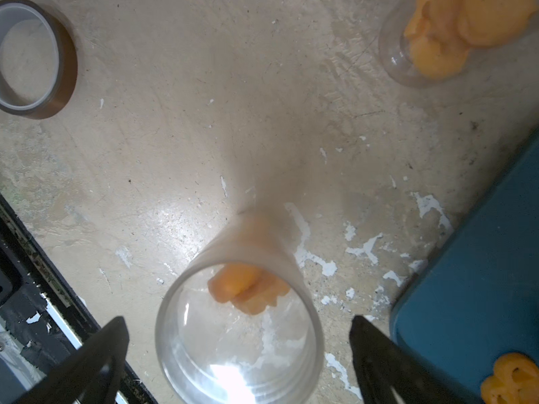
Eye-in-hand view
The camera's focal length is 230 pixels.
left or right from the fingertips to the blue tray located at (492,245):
right
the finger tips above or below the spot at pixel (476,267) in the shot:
below
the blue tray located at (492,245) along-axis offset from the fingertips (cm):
8.4
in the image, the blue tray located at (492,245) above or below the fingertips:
above
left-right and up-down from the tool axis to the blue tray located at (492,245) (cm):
19.9 right and 2.1 down
